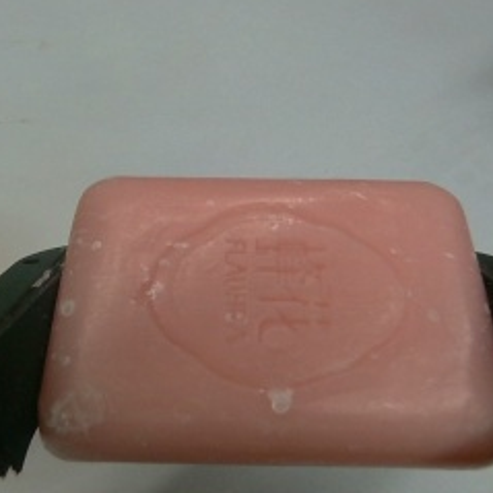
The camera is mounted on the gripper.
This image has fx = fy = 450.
Report the depth value at the pink soap bar.
=> 71 mm.
I'm curious how long the pink soap bar is.
=> 72 mm.
What gripper opening do I need for the pink soap bar?
=> 48 mm.
